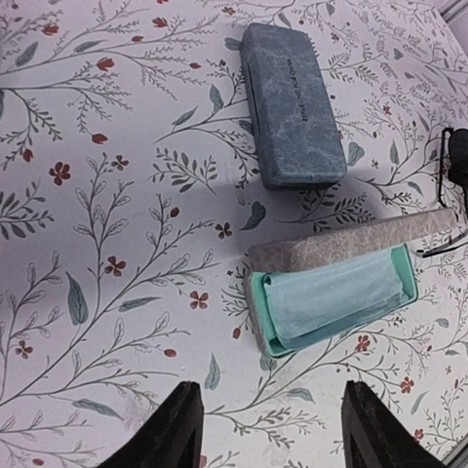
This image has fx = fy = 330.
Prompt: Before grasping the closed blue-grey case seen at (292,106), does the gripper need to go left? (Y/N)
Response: N.

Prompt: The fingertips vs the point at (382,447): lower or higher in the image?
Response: Higher.

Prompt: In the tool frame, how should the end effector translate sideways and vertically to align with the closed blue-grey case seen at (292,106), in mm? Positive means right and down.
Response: (15, -66)

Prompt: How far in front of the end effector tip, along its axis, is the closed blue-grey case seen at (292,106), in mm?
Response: 211

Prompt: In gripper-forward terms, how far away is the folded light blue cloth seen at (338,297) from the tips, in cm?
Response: 15.0

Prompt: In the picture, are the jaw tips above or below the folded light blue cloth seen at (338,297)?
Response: Below.

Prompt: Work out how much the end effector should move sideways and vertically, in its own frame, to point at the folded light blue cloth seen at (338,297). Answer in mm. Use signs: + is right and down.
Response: (53, 75)

